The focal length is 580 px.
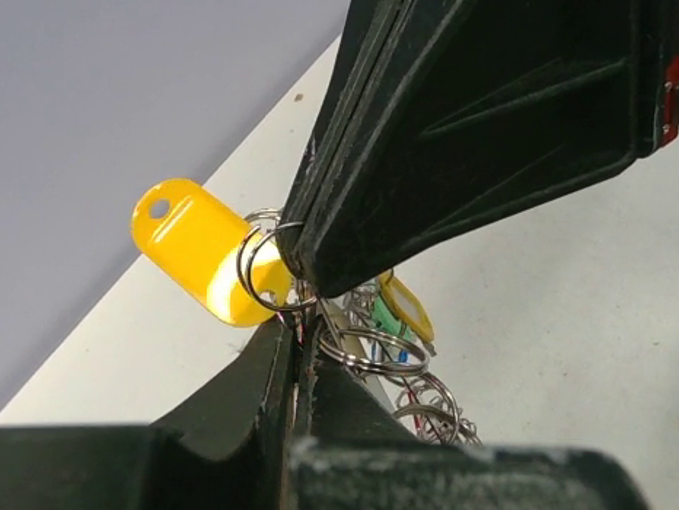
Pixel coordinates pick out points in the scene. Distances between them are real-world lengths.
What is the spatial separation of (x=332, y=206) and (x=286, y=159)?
1.993 feet

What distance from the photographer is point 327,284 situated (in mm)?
128

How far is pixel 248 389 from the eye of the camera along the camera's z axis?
92 millimetres

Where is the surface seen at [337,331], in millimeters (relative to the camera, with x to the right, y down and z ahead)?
(-1, 19, 140)

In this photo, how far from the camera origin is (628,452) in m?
0.411

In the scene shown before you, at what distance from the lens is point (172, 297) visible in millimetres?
651

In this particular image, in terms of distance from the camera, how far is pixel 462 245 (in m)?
0.555

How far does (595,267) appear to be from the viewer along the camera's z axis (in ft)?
1.624

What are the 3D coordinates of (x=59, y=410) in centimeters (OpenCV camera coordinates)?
(-31.0, 17.2, 61.9)

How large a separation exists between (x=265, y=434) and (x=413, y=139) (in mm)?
68

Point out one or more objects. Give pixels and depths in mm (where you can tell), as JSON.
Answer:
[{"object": "silvery metal wire rings", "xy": [424, 414]}, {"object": "oblong yellow plastic tag", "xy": [195, 251], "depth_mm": 136}]

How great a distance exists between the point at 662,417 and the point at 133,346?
51.2 centimetres

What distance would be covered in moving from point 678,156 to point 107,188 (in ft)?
1.985

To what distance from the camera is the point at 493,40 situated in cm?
11.4

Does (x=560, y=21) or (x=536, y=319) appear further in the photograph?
(x=536, y=319)

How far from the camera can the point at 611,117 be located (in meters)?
0.128

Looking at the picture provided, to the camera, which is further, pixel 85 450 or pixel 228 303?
pixel 228 303

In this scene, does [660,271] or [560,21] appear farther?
[660,271]
